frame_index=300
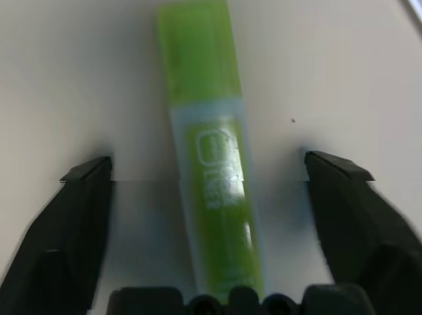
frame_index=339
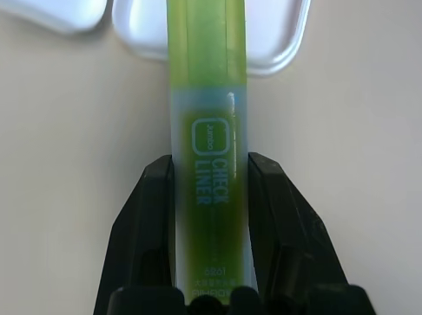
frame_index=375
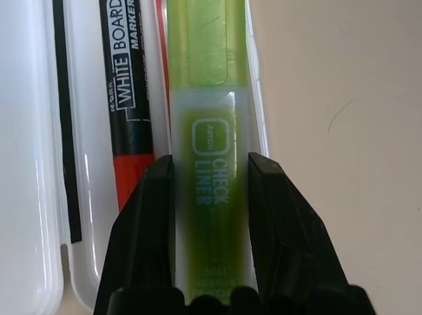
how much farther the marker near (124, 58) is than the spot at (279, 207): 2.0 in
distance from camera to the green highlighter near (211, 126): 4.1 in
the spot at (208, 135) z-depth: 4.1 in
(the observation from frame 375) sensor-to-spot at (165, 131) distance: 5.8 in
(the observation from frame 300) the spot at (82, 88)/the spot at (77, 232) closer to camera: The spot at (77, 232)
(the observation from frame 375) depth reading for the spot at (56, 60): 6.0 in
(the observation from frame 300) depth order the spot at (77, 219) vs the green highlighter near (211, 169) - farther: The green highlighter near (211, 169)
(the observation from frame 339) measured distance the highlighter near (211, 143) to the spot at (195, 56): 1.1 in
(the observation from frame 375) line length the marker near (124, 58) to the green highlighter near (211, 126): 2.4 in
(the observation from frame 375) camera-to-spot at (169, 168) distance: 4.1 in
